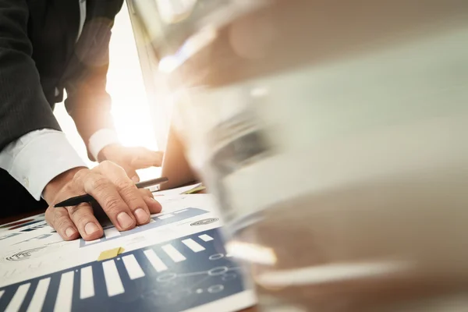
How far does the pen extend at its longest, in cm? Round it. Leave out the unit. 12
